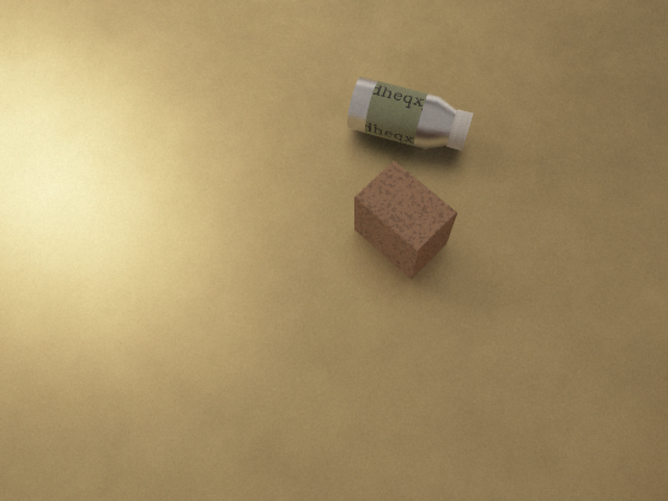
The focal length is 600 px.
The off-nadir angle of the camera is 23°.
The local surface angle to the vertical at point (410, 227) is 90°.
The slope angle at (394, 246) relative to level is 90°.
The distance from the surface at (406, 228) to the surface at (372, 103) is 11.8 centimeters.
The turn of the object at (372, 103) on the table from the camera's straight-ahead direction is 68°.
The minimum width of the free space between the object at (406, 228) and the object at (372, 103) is 4.2 centimeters.
